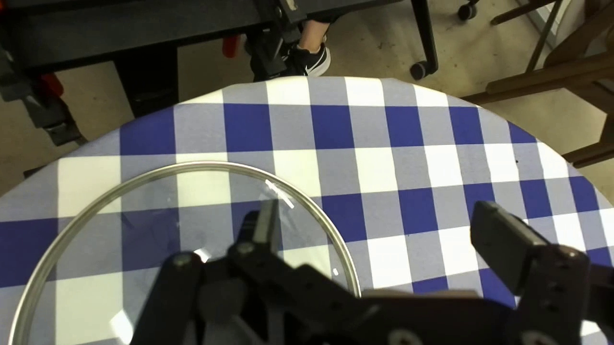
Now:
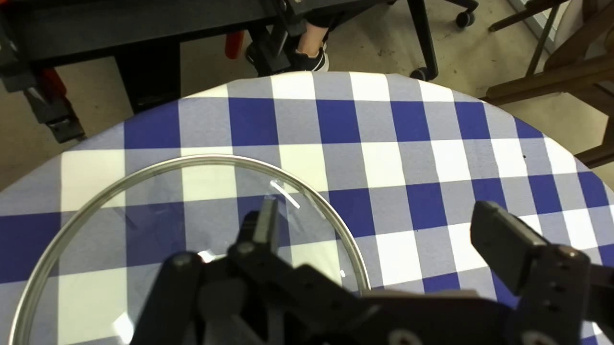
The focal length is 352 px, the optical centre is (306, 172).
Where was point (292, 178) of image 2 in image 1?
[285, 184]
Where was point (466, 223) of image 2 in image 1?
[457, 227]
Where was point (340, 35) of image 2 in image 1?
[341, 26]
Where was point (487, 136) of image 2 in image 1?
[480, 141]
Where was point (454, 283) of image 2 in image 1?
[443, 287]
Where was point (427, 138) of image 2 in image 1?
[420, 143]
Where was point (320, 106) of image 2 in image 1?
[315, 111]
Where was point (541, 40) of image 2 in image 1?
[543, 33]
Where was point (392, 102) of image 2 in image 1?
[387, 107]
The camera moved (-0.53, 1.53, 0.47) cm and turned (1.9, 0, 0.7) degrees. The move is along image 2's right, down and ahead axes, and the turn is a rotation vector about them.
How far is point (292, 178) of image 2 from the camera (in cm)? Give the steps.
Same point in image 1: (285, 184)
Lens distortion: small
With the camera's turn undone = (285, 184) rotated by (-1.9, 0, -0.7) degrees = (285, 196)
Shift in y = 196 - 178 = 18 px
Pixels from centre = 196 - 172 = 24 px
Depth = (focal length × move down - pixels from centre × move ahead) / shift = (352 × 1.53 - 24 × 0.47) / 18 = (538.56 - 11.28) / 18 = 527.28 / 18 = 29.3 cm
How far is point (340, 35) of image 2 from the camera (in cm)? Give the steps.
Same point in image 1: (341, 26)
Lens distortion: small
With the camera's turn undone = (341, 26) rotated by (-1.9, 0, -0.7) degrees = (339, 39)
Shift in y = 39 - 35 = 4 px, too small to triangulate
Estimated depth ≈ 120.6 cm
